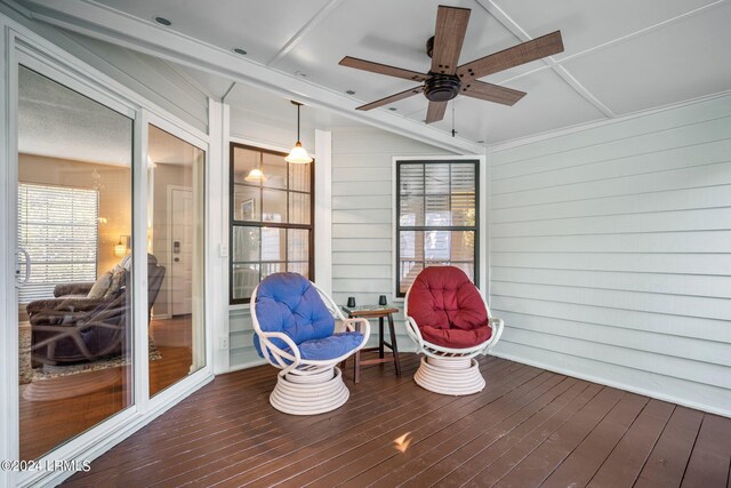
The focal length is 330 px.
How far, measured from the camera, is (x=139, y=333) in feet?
7.74

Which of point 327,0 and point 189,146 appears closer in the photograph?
point 327,0

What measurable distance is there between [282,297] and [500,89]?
7.69ft

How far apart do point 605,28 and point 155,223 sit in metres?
3.30

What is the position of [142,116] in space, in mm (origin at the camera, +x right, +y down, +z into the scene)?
(-1594, -913, 2387)

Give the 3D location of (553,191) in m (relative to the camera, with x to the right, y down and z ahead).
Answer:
(2.03, -0.57, 3.61)

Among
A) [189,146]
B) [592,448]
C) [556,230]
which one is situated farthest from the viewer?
[556,230]

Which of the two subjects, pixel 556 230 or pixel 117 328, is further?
pixel 556 230

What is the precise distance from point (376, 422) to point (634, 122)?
3.48 meters

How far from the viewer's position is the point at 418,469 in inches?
76.0

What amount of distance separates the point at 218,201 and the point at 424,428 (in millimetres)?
2668

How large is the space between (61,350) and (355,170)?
10.1 ft

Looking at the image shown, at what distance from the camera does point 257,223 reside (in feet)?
11.8

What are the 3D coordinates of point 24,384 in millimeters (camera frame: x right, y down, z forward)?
(-1767, 728, 1732)

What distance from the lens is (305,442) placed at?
2180mm

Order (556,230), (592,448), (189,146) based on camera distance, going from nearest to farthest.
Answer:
1. (592,448)
2. (189,146)
3. (556,230)

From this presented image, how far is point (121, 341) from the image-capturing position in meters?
2.33

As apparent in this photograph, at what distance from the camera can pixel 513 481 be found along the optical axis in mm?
1844

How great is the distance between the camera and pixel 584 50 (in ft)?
7.21

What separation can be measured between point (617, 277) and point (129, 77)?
438 cm

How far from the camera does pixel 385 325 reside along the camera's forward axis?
4.14 meters

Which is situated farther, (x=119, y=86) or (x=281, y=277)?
(x=281, y=277)

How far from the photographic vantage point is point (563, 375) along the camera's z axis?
3.46 m
